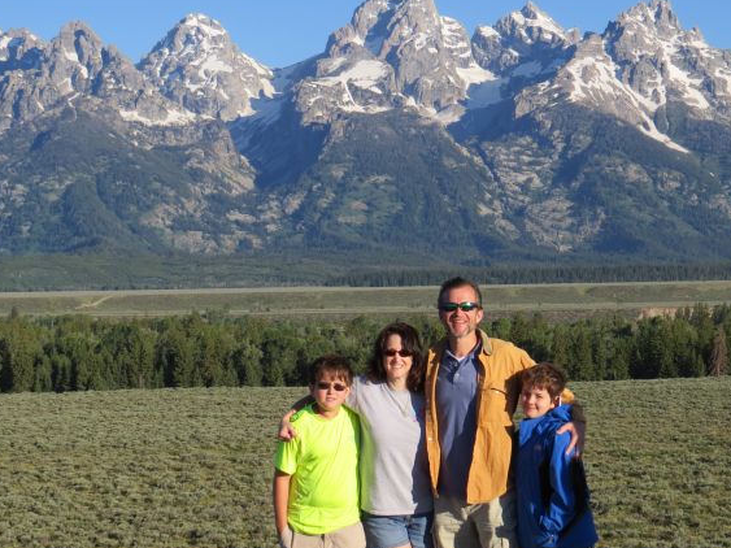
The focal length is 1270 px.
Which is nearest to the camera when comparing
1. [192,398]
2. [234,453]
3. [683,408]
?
[234,453]

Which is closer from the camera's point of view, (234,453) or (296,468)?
(296,468)

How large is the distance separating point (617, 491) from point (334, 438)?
2117 cm

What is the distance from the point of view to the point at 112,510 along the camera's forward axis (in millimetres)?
27453

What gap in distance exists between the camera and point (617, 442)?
128ft

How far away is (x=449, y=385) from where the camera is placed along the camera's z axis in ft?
27.0

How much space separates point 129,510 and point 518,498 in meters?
20.3

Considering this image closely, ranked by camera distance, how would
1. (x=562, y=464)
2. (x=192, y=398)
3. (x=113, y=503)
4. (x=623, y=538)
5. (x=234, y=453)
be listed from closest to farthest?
1. (x=562, y=464)
2. (x=623, y=538)
3. (x=113, y=503)
4. (x=234, y=453)
5. (x=192, y=398)

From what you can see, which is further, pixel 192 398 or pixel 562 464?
pixel 192 398

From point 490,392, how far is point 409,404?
0.55m

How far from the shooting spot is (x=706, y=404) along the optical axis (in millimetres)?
54390

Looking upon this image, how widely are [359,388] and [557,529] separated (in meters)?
1.57

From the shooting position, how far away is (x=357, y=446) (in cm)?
840

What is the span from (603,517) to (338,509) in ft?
56.5

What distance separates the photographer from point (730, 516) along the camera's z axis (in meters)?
23.9

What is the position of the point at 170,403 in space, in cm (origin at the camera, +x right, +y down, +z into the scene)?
(-984, 654, 6454)

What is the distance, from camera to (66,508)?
2795 centimetres

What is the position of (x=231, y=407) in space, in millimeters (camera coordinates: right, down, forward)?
(-6413, 6394, 61171)

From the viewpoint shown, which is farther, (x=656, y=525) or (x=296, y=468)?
(x=656, y=525)

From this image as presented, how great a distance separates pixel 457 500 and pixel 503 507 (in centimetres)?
30

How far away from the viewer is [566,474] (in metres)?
8.10

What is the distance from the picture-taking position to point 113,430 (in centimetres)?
4835

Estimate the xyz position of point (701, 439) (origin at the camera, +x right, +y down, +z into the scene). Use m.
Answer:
(10.58, 5.21, 39.69)
